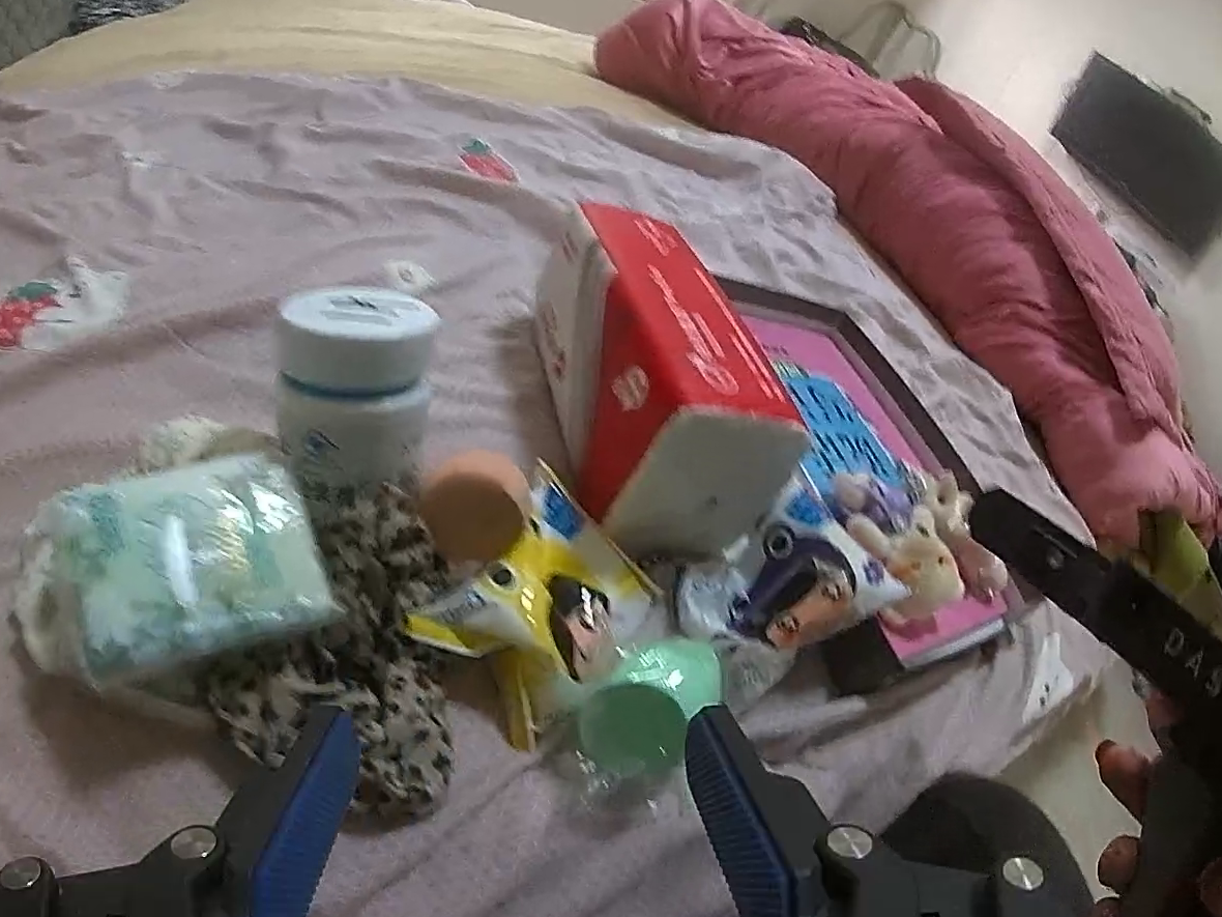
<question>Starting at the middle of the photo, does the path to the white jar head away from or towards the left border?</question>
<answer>Towards.</answer>
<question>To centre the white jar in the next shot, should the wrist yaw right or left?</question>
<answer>Left.</answer>
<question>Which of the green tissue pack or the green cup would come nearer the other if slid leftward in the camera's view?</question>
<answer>The green cup.</answer>
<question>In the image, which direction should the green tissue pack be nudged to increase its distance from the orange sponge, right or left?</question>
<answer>Left.</answer>
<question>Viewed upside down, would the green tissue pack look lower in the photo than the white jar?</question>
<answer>No.</answer>
